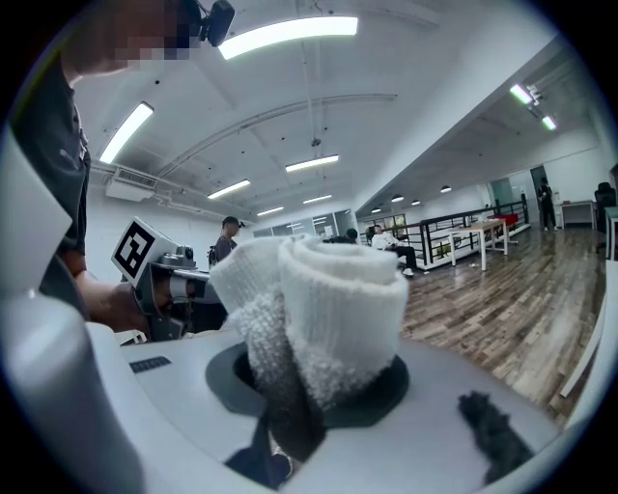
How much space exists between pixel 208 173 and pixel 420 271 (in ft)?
19.399

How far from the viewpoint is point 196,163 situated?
277.3 cm

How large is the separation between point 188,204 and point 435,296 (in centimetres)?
587.3

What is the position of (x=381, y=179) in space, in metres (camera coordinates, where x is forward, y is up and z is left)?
(3.595, 1.932, -1.973)

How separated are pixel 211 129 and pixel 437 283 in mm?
4693

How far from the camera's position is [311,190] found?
18.340 ft

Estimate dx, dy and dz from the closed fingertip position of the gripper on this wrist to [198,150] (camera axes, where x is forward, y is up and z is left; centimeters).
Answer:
(204.5, 202.9, 225.6)

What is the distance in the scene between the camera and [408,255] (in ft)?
8.419

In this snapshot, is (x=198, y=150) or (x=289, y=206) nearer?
(x=198, y=150)

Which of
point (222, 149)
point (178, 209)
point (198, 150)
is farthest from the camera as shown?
point (178, 209)

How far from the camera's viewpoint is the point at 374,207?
5450 mm

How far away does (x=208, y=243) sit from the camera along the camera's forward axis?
14.090ft

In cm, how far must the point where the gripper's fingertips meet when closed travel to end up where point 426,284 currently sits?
275.4

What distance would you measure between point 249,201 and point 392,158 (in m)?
5.226

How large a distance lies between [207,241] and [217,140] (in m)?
3.312

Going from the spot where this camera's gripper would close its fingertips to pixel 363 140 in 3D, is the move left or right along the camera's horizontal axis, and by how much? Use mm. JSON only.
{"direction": "right", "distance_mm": 1526}

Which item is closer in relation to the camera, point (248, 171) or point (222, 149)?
point (222, 149)

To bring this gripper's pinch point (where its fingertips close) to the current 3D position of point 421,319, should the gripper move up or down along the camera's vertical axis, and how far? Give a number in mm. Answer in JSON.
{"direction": "down", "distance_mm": 724}

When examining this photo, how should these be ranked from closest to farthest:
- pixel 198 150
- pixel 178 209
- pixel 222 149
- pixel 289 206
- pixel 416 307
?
pixel 416 307, pixel 198 150, pixel 222 149, pixel 178 209, pixel 289 206

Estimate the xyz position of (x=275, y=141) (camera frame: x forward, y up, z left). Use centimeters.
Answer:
(305.4, 266.6, 87.4)

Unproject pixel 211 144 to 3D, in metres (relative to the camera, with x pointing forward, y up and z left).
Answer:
(2.143, 2.052, 1.934)

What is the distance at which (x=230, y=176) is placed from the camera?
390.2 centimetres

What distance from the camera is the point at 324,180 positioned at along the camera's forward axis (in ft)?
18.366

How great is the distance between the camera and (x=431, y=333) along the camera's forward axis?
103.0 centimetres

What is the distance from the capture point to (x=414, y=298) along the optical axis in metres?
1.740

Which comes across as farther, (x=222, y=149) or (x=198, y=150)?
(x=222, y=149)

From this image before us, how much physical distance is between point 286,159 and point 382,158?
2.763 metres
